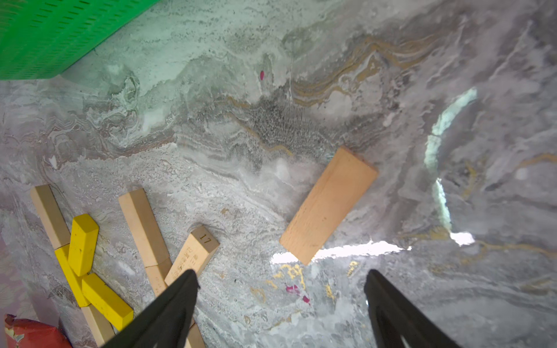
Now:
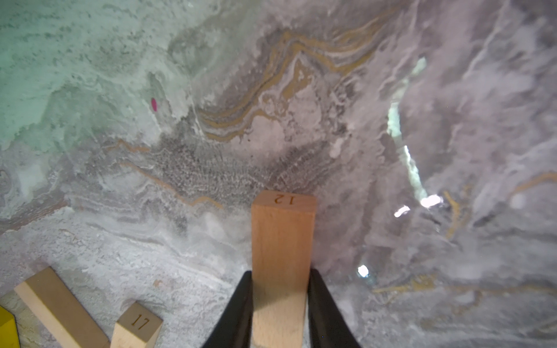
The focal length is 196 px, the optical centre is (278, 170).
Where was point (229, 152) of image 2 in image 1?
[308, 114]
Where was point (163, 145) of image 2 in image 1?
[260, 104]
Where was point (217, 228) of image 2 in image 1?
[284, 171]
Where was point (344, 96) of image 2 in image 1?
[401, 83]
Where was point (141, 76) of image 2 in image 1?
[258, 55]
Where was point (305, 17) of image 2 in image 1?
[383, 28]
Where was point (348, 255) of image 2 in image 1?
[382, 204]
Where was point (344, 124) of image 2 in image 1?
[397, 103]
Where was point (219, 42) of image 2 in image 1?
[319, 38]
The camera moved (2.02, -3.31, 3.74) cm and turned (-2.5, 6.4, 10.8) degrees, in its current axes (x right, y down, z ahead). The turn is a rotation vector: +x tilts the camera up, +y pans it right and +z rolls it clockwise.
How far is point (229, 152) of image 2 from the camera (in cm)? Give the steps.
In image 1: (308, 114)
Lens distortion: small
With the camera's turn undone = (308, 114) rotated by (2.5, -6.4, -10.8) degrees = (274, 103)
Disparity in y = 103 − 152 = -49 px
Pixels from centre = 103 − 170 = -67 px
Depth = (focal length × move down − pixels from centre × move ahead) ÷ disparity = (196 × (-3.31) − (-67) × 3.74) ÷ (-49) = (-648.76 − (-250.58)) ÷ (-49) = -398.18 ÷ (-49) = 8.1 cm
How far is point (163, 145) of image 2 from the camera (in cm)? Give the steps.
In image 1: (260, 104)
Lens distortion: small
With the camera's turn undone = (260, 104) rotated by (2.5, -6.4, -10.8) degrees = (224, 100)
Disparity in x = 224 − 163 = 61 px
Pixels from centre = 224 − 278 = -54 px
Depth = (focal length × move right − pixels from centre × move ahead) ÷ disparity = (196 × 2.02 − (-54) × 3.74) ÷ 61 = (395.92 − (-201.96)) ÷ 61 = 597.88 ÷ 61 = 9.8 cm
